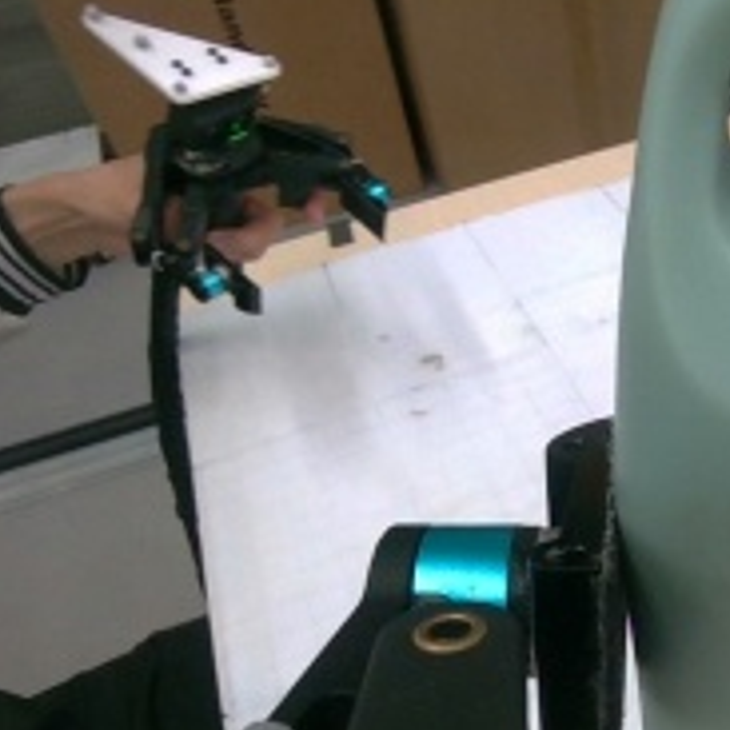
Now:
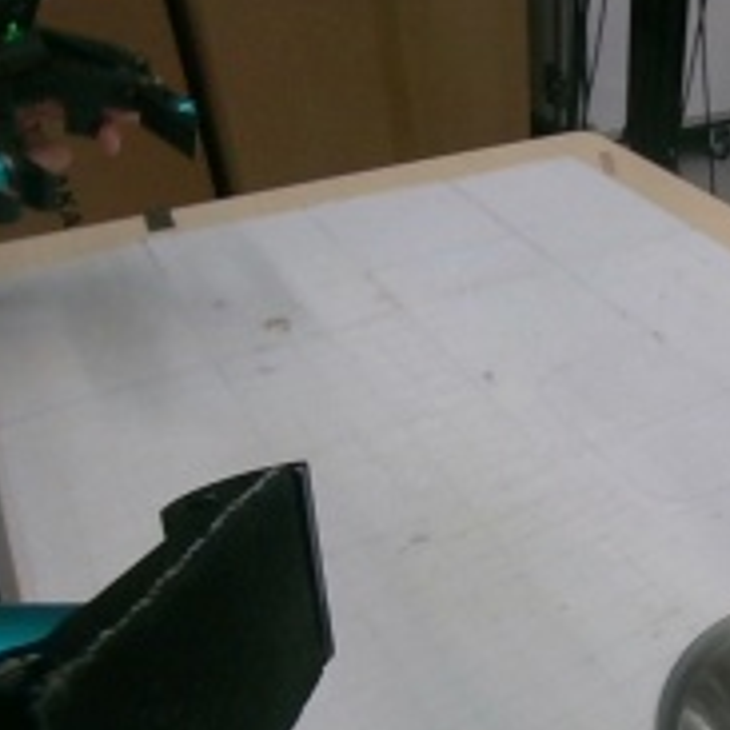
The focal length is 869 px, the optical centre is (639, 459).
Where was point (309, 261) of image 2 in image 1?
[464, 287]
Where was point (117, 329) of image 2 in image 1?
[297, 364]
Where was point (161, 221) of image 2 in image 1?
[342, 237]
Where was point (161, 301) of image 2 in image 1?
[334, 334]
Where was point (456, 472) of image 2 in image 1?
hidden
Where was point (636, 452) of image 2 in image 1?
out of view
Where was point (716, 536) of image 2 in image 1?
out of view
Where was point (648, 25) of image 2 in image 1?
out of view
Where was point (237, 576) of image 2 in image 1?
on the gripper
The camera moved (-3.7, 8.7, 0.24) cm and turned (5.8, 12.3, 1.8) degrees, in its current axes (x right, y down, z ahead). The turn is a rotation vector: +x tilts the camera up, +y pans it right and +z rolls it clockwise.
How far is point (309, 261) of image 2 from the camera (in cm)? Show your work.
Match in image 1: (464, 287)
Lens distortion: small
Corrected for the turn = (464, 287) rotated by (-5.8, -12.3, -1.8) degrees = (258, 377)
Disparity in y = 377 - 261 = 116 px
Pixels from centre = 377 - 459 = -82 px
Depth = (focal length * move down - pixels from centre * move ahead) / disparity = (869 * 8.7 - (-82) * 0.24) / 116 = (7560.3 - (-19.68)) / 116 = 7579.98 / 116 = 65.3 cm
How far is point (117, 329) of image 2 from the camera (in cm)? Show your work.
Match in image 1: (297, 364)
Lens distortion: small
Corrected for the turn = (297, 364) rotated by (-5.8, -12.3, -1.8) degrees = (59, 462)
Disparity in y = 462 - 329 = 133 px
Pixels from centre = 462 - 459 = 3 px
Depth = (focal length * move down - pixels from centre * move ahead) / disparity = (869 * 8.7 - 3 * 0.24) / 133 = (7560.3 - 0.72) / 133 = 7559.58 / 133 = 56.8 cm
